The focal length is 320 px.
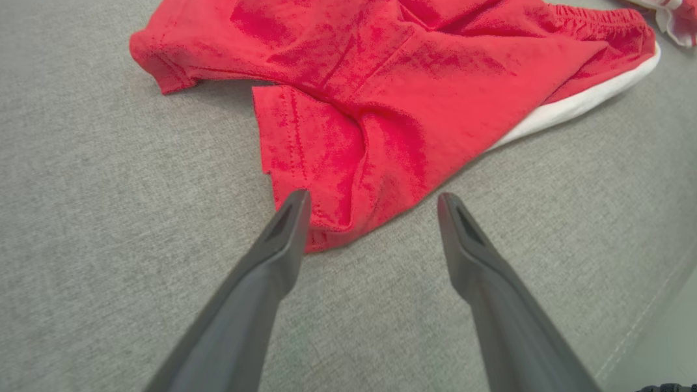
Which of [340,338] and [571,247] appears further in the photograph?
[571,247]

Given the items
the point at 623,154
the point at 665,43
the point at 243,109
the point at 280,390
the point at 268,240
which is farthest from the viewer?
the point at 665,43

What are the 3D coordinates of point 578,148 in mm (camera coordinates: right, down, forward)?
(144, -30, 189)

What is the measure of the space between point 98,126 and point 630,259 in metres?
0.293

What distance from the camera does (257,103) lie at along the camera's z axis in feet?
0.491

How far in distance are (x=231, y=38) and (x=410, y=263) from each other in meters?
0.143

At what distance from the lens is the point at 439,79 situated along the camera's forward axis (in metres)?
0.162

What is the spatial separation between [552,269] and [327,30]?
0.533 feet

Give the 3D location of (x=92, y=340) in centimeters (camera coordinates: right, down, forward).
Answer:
(-9.1, 5.2, 11.4)

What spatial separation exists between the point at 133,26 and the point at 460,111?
0.215 m

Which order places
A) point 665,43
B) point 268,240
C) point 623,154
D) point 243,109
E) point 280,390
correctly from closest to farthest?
point 268,240 < point 280,390 < point 243,109 < point 623,154 < point 665,43

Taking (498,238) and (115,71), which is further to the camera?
(115,71)

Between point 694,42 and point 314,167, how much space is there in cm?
39.1

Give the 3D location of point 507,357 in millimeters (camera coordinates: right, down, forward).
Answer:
(31, 32, 61)

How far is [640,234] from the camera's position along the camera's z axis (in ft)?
0.576

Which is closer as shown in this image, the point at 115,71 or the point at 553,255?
the point at 553,255

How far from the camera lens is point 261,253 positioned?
8.0 cm

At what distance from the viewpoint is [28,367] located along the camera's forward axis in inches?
4.26

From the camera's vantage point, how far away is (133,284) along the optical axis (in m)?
0.124

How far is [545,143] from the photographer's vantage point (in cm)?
18.6

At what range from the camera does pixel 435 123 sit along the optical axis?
6.02 inches

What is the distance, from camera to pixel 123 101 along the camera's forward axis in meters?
0.168

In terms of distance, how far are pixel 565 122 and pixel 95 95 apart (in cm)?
27.8
